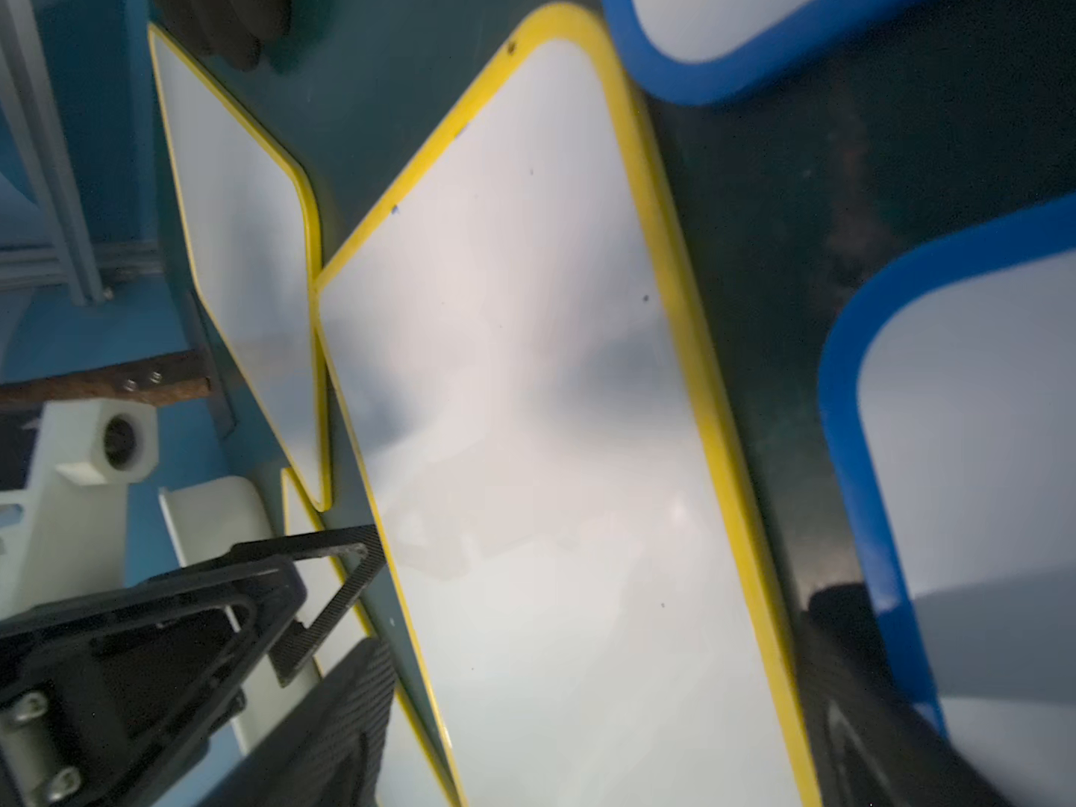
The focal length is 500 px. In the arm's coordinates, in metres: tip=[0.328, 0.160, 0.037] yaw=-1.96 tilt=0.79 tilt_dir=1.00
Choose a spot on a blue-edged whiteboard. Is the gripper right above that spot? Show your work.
Blue-edged whiteboard: pixel (1060, 366)
Going straight down, the gripper lands at: (679, 586)
Gap right in the picture ≈ 0.051 m
Gap up in the picture ≈ 0.061 m
Picture right, in the arm's axes = (cos(yaw), sin(yaw)) = (cos(-1.96), sin(-1.96)) = (-0.379, -0.925)
Picture up, in the arm's axes = (-sin(yaw), cos(yaw)) = (0.925, -0.379)
Move = gap right × picture right + gap up × picture up = 0.051 × (-0.379, -0.925) + 0.061 × (0.925, -0.379) = (0.037, -0.070) m
Goal = tip + move = (0.328, 0.160) + (0.037, -0.070) = (0.365, 0.090) m
Distance to move = √(0.037² + (-0.070)²) = 0.079 m
Lined up (within 0.02 m)? 0.079 ≥ 0.02, so no
